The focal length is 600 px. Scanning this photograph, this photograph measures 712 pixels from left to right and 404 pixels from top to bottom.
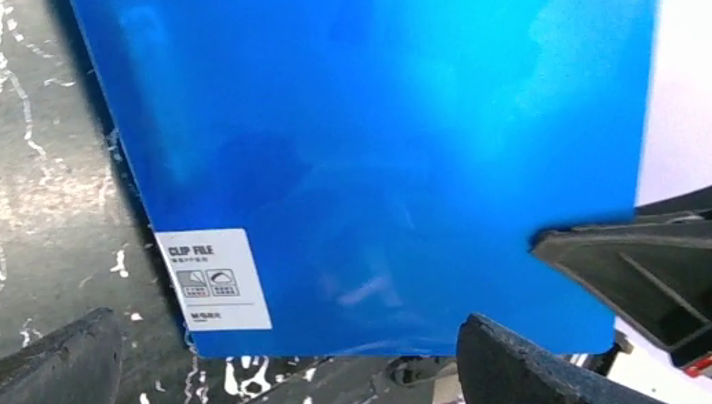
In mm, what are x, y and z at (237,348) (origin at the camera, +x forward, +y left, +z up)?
(355, 73, -89)

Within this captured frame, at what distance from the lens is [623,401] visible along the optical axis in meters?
0.090

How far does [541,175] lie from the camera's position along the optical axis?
272 millimetres

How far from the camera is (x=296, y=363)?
1.474ft

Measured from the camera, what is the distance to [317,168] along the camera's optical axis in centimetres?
28.8

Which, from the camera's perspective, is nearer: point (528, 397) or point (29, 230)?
point (528, 397)

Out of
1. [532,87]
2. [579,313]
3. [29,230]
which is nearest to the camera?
[532,87]

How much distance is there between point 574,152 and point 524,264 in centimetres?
6.1

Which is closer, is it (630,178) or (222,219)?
(630,178)

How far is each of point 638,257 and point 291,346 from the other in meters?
0.188

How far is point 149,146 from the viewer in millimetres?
294

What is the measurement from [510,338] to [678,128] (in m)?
0.701

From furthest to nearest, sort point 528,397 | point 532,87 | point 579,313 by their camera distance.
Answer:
1. point 579,313
2. point 532,87
3. point 528,397

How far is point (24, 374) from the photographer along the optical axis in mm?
89

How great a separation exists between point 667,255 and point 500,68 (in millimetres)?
111

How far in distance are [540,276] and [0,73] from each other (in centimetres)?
26.8

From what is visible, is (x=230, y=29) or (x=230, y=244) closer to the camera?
(x=230, y=29)

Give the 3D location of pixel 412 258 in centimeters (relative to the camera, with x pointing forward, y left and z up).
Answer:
(30.4, -2.8, -2.9)

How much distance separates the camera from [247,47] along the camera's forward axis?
264 millimetres

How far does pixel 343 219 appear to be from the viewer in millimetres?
299

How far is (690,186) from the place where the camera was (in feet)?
2.395

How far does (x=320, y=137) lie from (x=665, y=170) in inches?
23.66

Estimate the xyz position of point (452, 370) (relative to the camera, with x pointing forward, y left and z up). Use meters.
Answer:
(0.633, -0.101, -0.178)
